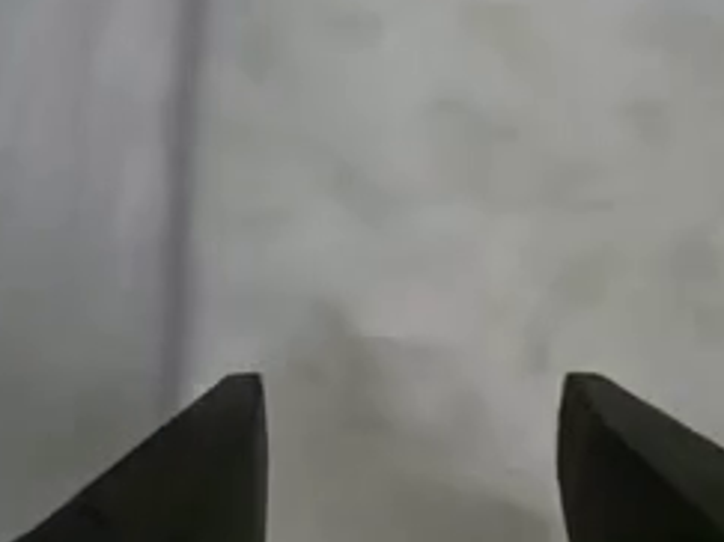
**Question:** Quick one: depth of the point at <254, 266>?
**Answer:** Approximately 15.2 cm

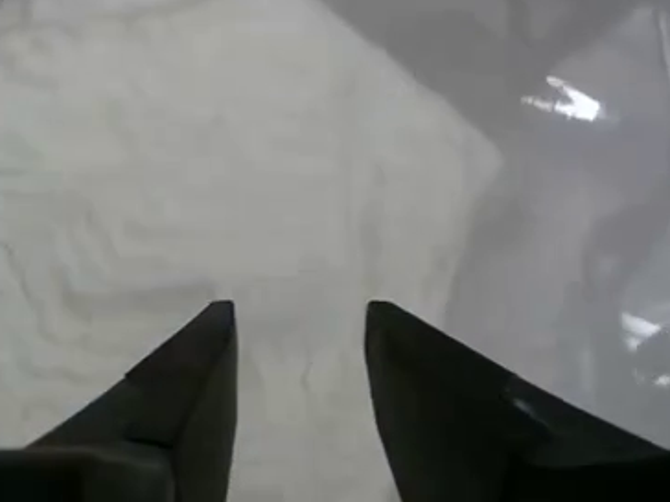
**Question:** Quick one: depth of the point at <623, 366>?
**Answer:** Approximately 31.4 cm

